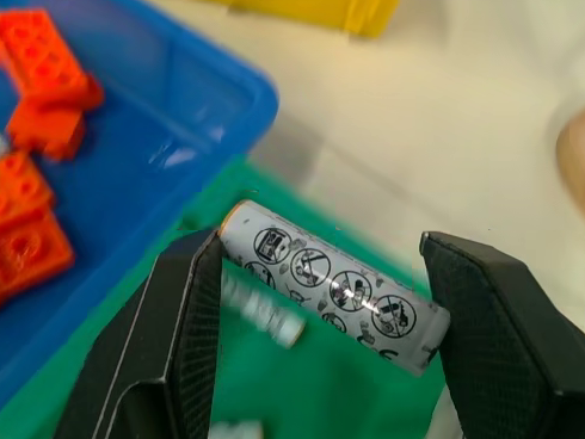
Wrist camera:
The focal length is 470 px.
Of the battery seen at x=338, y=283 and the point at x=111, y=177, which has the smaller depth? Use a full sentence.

Of the battery seen at x=338, y=283 and the point at x=111, y=177, nearest the camera position is the battery seen at x=338, y=283.

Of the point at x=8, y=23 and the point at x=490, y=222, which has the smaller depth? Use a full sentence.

Of the point at x=8, y=23 and the point at x=490, y=222, nearest the camera position is the point at x=8, y=23.

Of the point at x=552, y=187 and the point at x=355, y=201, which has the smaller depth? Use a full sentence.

Of the point at x=552, y=187 and the point at x=355, y=201, nearest the camera position is the point at x=355, y=201.

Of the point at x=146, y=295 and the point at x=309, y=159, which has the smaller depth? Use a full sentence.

Of the point at x=146, y=295 and the point at x=309, y=159, nearest the camera position is the point at x=146, y=295.

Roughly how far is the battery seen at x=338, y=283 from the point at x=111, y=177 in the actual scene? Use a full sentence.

A straight line from the battery seen at x=338, y=283 to the point at x=111, y=177 would be 17.1 centimeters long.

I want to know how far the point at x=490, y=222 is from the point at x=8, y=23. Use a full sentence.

The distance of the point at x=490, y=222 from the point at x=8, y=23 is about 29.8 centimeters.

